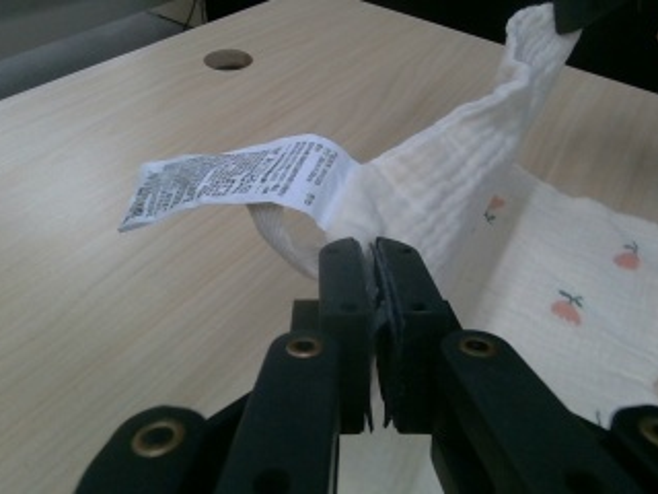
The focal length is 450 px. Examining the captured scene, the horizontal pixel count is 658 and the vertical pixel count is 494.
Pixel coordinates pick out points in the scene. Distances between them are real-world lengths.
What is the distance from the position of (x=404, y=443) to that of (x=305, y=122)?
272mm

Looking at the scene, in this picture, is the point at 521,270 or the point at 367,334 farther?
the point at 521,270

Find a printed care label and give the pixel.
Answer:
(235, 180)

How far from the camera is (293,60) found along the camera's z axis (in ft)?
1.520

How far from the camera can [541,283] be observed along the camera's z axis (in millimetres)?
280

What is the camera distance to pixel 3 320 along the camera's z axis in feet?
0.769

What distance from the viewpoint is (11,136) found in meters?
0.342

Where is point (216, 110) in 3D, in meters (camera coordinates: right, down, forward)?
(-0.098, -0.120, 0.388)

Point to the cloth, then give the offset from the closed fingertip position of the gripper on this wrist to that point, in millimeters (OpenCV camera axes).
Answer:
(597,289), offset (160, 19, 166)

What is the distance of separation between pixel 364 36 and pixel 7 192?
0.400m

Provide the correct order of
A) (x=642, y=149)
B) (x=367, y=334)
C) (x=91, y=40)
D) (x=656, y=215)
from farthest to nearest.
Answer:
(x=91, y=40) > (x=642, y=149) > (x=656, y=215) > (x=367, y=334)

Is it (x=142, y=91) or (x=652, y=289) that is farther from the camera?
(x=142, y=91)

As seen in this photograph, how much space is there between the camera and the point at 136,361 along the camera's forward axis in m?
0.225

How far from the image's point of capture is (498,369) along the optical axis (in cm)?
6.5

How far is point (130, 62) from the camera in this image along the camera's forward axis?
1.429 feet

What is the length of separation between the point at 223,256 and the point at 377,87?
255 mm

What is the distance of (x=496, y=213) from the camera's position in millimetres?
322

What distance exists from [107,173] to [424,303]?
0.307 metres

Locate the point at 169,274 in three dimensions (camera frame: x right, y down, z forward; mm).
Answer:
(-94, 16, 263)
